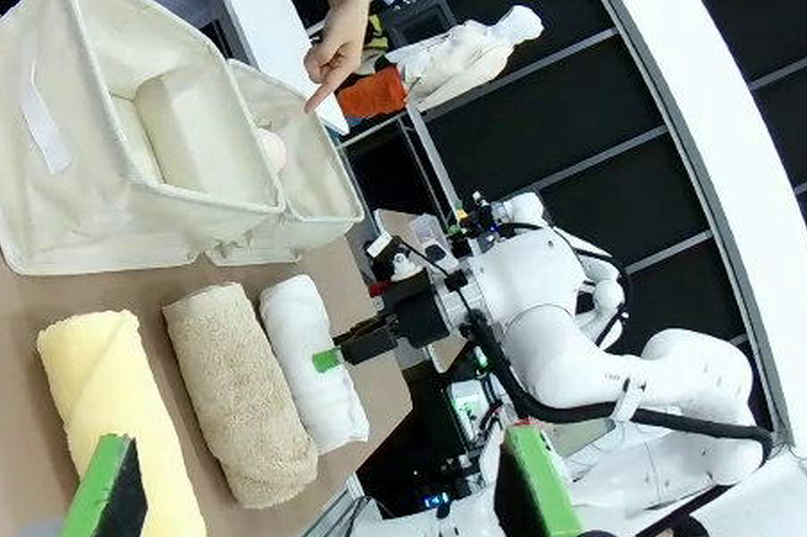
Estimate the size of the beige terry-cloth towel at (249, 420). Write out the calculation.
Real span ≈ 20.4 cm
Edge pixels: (194, 294), (285, 500)
Span in the image = √((285 - 194)² + (500 - 294)²) = 225 px
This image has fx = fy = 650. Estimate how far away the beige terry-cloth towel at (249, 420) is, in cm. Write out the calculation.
Distance from the camera = focal length × real span / span in the image = 650 × 20.4 / 225 = 58.9 cm
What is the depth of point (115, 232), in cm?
49.6
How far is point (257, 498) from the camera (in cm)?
56.5
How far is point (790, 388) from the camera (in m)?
3.274
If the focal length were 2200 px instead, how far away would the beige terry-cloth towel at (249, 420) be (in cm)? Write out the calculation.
Distance from the camera = focal length × real span / span in the image = 2200 × 20.4 / 225 = 199.5 cm
